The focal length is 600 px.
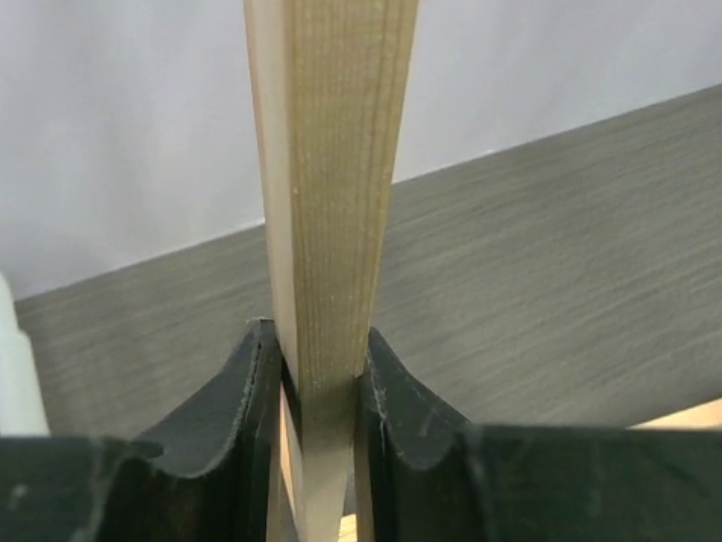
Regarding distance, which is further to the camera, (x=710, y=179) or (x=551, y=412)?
(x=710, y=179)

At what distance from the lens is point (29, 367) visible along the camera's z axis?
0.243 meters

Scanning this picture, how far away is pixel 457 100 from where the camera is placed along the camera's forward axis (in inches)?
16.67

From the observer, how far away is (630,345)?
1.282 ft

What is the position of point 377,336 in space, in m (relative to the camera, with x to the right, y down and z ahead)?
(0.004, 0.015, 0.136)

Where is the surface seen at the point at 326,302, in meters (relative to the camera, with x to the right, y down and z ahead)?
(-0.006, 0.005, 0.097)

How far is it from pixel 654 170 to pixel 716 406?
9.04 inches

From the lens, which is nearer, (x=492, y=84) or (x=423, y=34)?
(x=423, y=34)

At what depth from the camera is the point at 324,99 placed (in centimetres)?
6.7

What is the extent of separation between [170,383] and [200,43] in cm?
19.5

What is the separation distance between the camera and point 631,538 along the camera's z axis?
3.2 cm

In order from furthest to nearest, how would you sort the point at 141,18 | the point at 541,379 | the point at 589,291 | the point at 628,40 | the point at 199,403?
the point at 628,40 → the point at 589,291 → the point at 541,379 → the point at 141,18 → the point at 199,403

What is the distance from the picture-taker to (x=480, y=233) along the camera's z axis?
1.439ft

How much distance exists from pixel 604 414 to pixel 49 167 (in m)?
0.350

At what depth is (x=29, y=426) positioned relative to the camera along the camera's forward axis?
0.747 feet

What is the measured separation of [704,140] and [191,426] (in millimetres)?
553

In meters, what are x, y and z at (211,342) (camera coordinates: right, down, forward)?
(-0.095, 0.045, 0.371)

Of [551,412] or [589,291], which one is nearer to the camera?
[551,412]

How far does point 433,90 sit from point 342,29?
0.360 metres

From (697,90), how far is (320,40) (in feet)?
1.968

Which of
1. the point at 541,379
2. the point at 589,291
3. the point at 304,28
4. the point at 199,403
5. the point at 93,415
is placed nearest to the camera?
the point at 304,28

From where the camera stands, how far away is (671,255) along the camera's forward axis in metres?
0.438

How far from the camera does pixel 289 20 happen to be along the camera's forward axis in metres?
0.059
